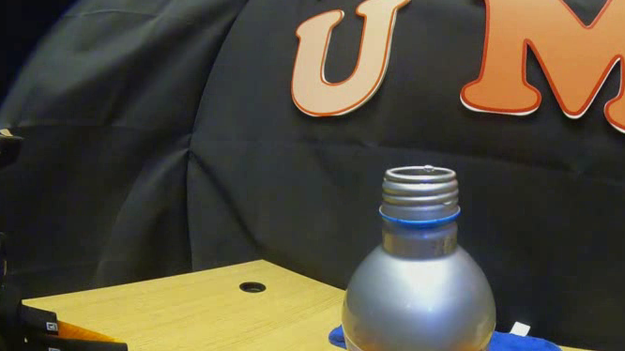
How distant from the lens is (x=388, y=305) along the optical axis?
0.255 feet

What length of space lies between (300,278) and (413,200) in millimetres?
598

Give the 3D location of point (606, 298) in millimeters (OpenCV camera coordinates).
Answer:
(381, 174, 221)

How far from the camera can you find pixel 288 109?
666 millimetres

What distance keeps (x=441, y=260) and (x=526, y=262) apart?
35.8cm

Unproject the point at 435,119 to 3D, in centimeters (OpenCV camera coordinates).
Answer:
(17.6, -10.0, 41.9)

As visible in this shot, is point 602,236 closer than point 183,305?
Yes

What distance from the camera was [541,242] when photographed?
0.301 m

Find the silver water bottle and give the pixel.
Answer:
[419, 308]

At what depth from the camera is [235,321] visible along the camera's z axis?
0.418 metres

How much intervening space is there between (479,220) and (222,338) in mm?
419

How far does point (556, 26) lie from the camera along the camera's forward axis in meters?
0.278

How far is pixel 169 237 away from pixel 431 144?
822mm

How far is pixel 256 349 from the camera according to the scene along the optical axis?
33.8 cm

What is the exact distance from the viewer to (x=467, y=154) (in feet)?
1.252

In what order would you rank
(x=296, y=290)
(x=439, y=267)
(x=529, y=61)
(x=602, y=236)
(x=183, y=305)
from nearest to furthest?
1. (x=439, y=267)
2. (x=602, y=236)
3. (x=529, y=61)
4. (x=183, y=305)
5. (x=296, y=290)

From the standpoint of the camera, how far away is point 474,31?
1.243ft

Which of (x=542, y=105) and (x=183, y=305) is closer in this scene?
(x=542, y=105)
